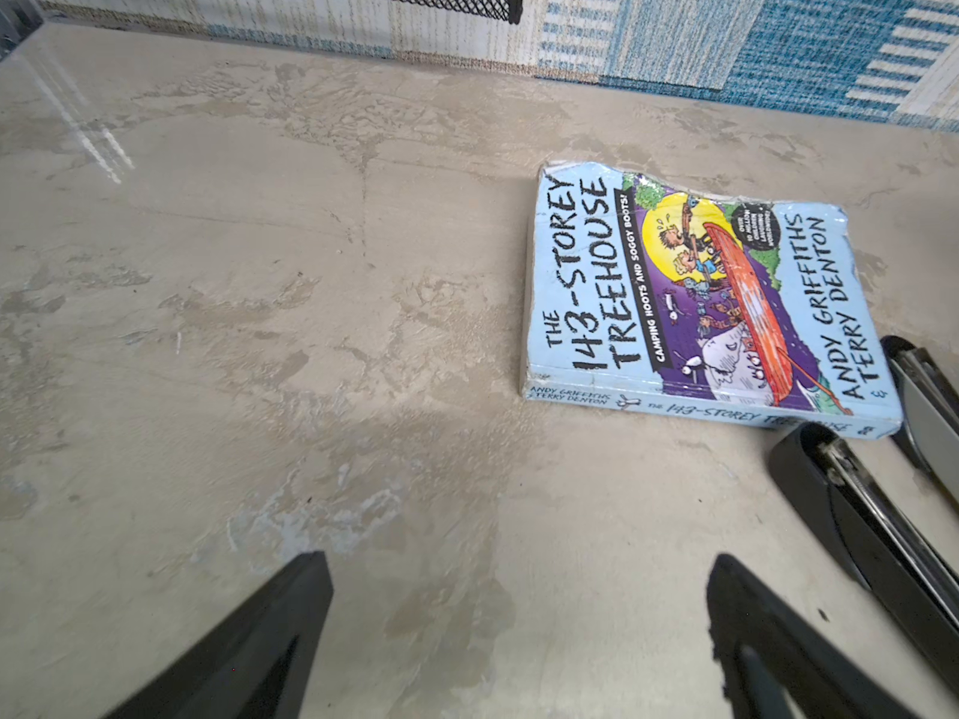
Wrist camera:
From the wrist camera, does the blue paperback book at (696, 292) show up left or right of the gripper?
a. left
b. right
b
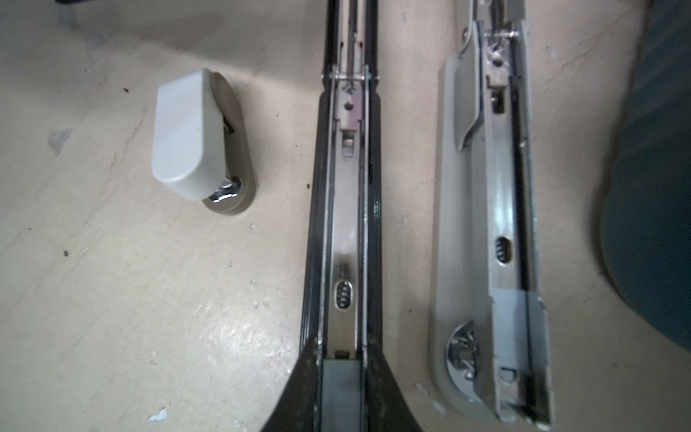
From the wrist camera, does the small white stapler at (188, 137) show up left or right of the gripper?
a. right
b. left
b
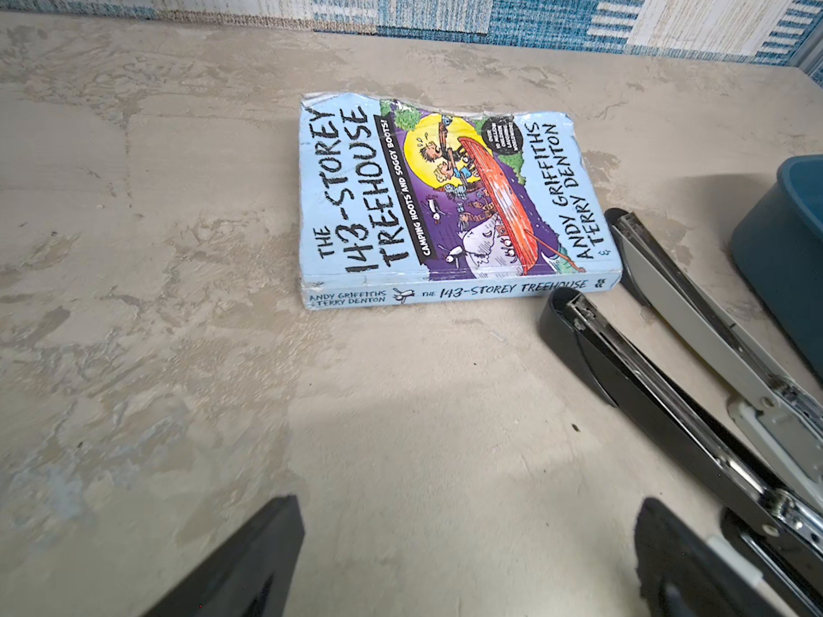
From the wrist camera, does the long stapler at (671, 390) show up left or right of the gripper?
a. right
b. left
a
